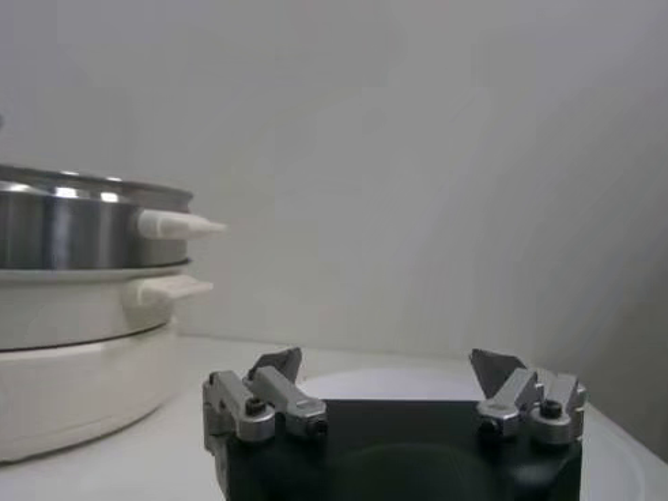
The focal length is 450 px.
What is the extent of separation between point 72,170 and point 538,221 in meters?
0.776

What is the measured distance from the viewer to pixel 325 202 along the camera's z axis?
2.418ft

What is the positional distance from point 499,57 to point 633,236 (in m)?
0.366

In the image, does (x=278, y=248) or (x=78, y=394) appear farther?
(x=278, y=248)

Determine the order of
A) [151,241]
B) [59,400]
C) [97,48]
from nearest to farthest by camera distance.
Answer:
1. [59,400]
2. [151,241]
3. [97,48]

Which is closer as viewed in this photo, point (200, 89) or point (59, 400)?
point (59, 400)

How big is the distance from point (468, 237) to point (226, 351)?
424 millimetres

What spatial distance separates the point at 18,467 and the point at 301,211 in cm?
48.8

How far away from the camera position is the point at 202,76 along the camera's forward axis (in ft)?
2.443

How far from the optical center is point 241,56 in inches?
28.99

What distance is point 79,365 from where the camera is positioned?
36.2 centimetres

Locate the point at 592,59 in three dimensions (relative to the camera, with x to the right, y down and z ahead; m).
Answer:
(0.418, -0.309, 0.687)

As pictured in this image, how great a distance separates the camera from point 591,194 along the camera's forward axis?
2.298 feet

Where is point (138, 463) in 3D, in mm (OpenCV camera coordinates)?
(-156, 170, 365)

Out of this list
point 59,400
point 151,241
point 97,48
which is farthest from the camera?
point 97,48

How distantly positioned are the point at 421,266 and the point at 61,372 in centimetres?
51.9

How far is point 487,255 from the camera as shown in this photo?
0.720 metres

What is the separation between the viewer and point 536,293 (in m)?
0.717

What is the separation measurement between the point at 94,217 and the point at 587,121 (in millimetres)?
709

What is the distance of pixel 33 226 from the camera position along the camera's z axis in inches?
13.18

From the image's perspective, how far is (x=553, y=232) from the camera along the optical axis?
709mm

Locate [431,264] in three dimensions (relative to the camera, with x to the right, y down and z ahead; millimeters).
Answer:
(163, 24, 728)

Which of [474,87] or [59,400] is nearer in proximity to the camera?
[59,400]
